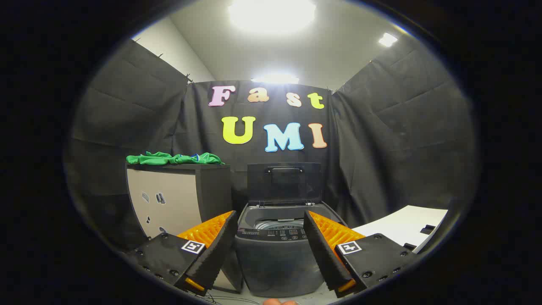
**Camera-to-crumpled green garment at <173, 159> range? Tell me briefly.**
It's about 0.311 m away.

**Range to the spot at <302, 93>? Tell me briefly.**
It's 1.419 m away.

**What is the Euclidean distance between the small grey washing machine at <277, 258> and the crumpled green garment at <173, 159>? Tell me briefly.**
I'd say 0.424 m.

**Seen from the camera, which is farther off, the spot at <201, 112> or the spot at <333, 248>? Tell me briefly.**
Farther: the spot at <201, 112>

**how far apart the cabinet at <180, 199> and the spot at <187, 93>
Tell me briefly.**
That's roughly 1.415 m.

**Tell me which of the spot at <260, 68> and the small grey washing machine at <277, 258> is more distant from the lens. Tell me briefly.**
It's the spot at <260, 68>.

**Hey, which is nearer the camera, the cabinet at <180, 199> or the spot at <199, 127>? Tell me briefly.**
the cabinet at <180, 199>

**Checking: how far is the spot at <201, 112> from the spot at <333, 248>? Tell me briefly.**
It comes to 1.423 m.

